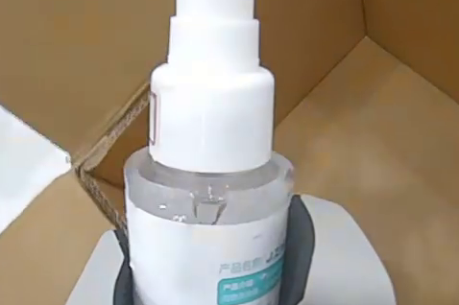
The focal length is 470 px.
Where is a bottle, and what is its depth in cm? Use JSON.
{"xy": [210, 191], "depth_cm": 9.5}
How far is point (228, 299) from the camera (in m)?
0.102
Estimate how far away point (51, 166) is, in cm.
50.1
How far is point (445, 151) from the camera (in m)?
0.354
